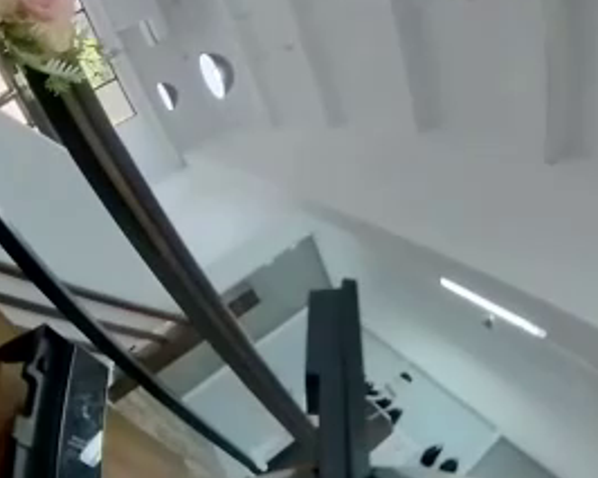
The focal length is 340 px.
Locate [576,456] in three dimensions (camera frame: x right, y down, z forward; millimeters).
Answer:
(3039, 2268, 2507)

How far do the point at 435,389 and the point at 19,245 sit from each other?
4.341m

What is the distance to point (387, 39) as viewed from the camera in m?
3.723

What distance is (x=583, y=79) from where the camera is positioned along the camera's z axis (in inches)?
90.77

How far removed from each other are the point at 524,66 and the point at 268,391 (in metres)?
3.442

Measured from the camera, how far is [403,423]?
359.4cm

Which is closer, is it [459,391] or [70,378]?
[70,378]

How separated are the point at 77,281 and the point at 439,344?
3.943 m

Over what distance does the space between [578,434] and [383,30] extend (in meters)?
5.147

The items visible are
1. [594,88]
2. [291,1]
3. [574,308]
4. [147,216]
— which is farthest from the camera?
[291,1]

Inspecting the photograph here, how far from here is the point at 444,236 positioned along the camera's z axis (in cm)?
234.0

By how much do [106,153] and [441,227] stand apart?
2299 millimetres

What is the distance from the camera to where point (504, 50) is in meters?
2.753

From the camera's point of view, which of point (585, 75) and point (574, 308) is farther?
point (585, 75)

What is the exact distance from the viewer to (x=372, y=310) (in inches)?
183.75

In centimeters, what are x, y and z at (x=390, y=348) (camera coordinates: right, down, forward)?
(124.0, 148.5, 434.3)

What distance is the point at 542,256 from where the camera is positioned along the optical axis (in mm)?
1867

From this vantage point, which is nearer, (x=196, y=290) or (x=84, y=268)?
(x=196, y=290)

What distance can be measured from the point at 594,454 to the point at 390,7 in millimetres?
5437

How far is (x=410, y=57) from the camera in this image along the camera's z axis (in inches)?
141.55

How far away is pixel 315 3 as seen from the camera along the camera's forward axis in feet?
13.438

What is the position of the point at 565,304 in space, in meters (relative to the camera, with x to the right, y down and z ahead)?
(1.493, 0.313, 1.561)

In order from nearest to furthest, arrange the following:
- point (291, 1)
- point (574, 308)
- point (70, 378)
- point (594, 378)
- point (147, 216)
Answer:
point (70, 378), point (147, 216), point (574, 308), point (594, 378), point (291, 1)
